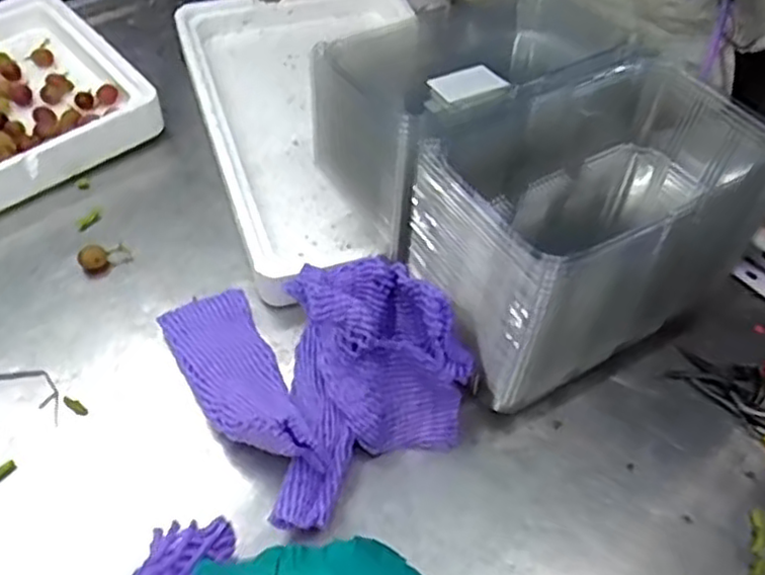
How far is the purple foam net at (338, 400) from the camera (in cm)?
59.0
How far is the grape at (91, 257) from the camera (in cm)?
71.4
